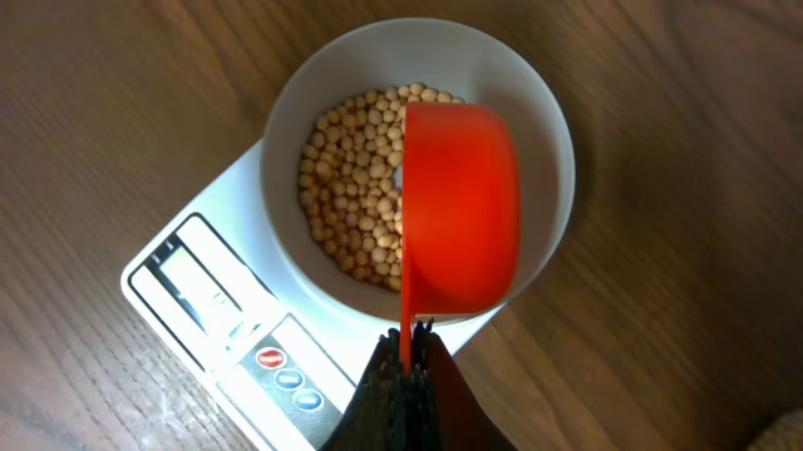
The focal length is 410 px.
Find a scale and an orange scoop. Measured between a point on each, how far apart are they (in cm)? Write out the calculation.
Scale: pixel (271, 343), depth ~ 20.9 cm
Orange scoop: pixel (461, 207), depth ~ 9.6 cm
Offset across the image ~ 10.4 cm
Depth offset = 20.9 - 9.6 = 11.3 cm
Straight-line distance = sqrt(offset across the image**2 + depth offset**2) = sqrt(10.4**2 + 11.3**2) = 15.4 cm
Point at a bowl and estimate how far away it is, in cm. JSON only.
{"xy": [397, 51], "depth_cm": 17.2}
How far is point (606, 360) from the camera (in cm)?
23.1
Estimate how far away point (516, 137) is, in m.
0.18
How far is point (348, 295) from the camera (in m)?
0.16
